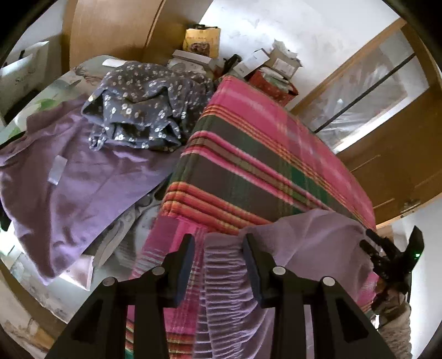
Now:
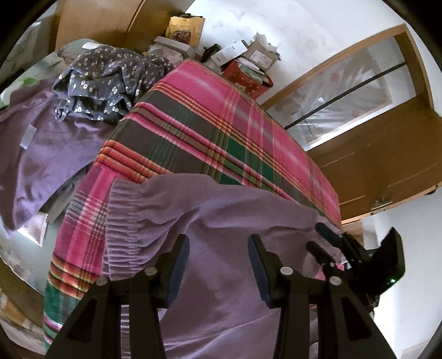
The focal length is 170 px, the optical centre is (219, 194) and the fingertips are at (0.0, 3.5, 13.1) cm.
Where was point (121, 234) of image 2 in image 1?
[224, 292]
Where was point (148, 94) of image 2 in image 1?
[205, 120]
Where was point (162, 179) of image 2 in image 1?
[256, 230]
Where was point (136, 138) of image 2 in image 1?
[210, 178]
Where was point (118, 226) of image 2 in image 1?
[220, 285]
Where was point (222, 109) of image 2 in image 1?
[277, 132]
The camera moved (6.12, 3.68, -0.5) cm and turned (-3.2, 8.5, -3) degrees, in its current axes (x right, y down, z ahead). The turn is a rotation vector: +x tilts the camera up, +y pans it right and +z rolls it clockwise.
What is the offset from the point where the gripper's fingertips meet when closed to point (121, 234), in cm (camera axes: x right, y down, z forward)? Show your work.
Same point in image 1: (224, 292)
Lens distortion: too large to triangulate
Depth: about 11.7 cm
Right of the camera: about -7.8 cm
Down from the camera: about 3.2 cm
From the fingertips = (right, down, depth) - fingertips = (-7.8, 3.2, 11.7) - (0.0, 3.5, 13.1) = (-7.8, -0.3, -1.4) cm
Between the fingers? no
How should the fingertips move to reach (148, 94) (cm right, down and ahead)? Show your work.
Same point in image 1: (205, 120)
Lens distortion: too large to triangulate
Depth: about 19.7 cm
Right of the camera: about -10.2 cm
Down from the camera: about -14.3 cm
From the fingertips = (right, down, depth) - fingertips = (-10.2, -14.3, 19.7) - (0.0, 3.5, 13.1) = (-10.2, -17.8, 6.6) cm
Between the fingers? no
